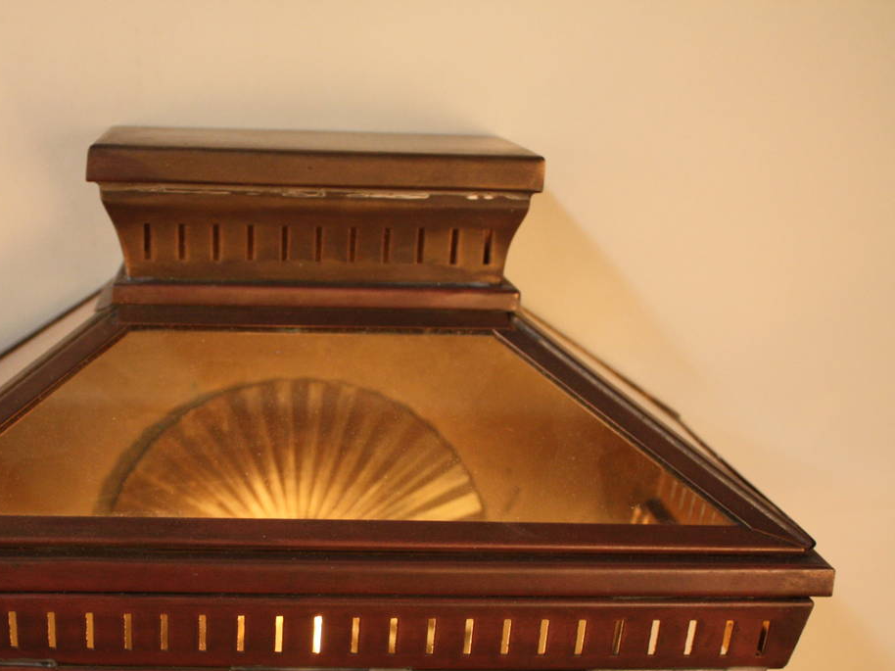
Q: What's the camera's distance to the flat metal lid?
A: 0.517 m.
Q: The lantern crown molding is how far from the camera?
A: 0.524 m.
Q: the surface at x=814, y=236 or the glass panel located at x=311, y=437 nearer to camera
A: The glass panel located at x=311, y=437.
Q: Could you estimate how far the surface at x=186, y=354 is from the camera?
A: 0.517 m.
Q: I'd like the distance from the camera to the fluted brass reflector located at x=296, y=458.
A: 0.494 m.
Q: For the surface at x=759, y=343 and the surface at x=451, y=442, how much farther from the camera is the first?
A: 0.115 m.
